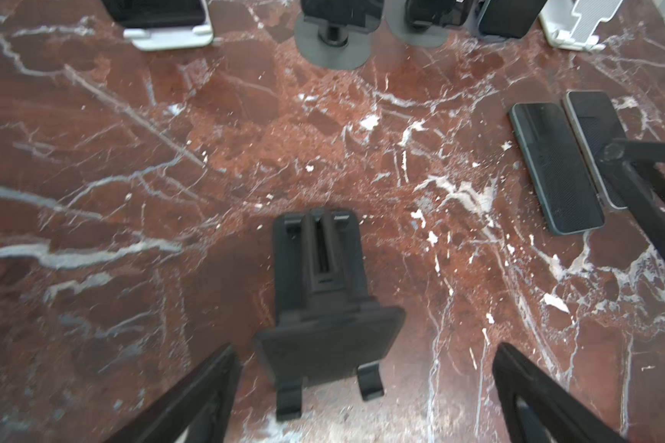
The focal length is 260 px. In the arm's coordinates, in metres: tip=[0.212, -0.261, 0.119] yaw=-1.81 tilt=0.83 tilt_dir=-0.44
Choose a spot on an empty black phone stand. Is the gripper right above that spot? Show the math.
Empty black phone stand: pixel (318, 302)
Going straight down, the gripper lands at: (347, 348)
Offset right in the image ≈ -0.015 m
Offset up in the image ≈ 0.021 m
Image right, in the arm's axes = (cos(yaw), sin(yaw)) = (cos(-1.81), sin(-1.81)) = (-0.237, -0.972)
Image up, in the arm's axes = (-sin(yaw), cos(yaw)) = (0.972, -0.237)
Move = offset right * image right + offset up * image up = -0.015 * (-0.237, -0.972) + 0.021 * (0.972, -0.237) = (0.024, 0.010) m
Goal = tip + move = (0.212, -0.261) + (0.024, 0.010) = (0.236, -0.251) m
Distance to move = sqrt(0.024^2 + 0.010^2) = 0.026 m
Lined up (within 0.02 m)? 0.026 >= 0.02, so no
